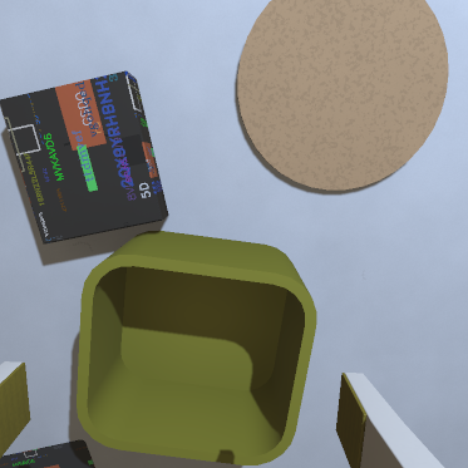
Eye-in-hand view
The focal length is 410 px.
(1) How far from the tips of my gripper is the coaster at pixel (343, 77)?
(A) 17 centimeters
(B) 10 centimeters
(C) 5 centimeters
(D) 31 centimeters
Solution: (A)
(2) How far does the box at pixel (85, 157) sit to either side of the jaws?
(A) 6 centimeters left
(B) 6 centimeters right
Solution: (A)
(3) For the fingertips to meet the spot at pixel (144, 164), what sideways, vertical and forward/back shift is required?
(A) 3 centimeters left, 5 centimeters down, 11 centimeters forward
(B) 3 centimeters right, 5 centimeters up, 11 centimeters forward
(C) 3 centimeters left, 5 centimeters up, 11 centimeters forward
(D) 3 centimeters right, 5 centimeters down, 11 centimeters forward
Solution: (C)
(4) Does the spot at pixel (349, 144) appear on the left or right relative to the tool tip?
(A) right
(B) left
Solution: (A)
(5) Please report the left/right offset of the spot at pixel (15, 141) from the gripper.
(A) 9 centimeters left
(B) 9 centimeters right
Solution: (A)
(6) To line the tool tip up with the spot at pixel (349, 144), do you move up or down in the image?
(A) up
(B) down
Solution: (A)
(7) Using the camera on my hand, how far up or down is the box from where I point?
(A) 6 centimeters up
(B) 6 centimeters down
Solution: (A)
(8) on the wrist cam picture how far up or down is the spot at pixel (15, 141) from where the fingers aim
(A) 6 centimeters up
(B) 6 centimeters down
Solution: (A)
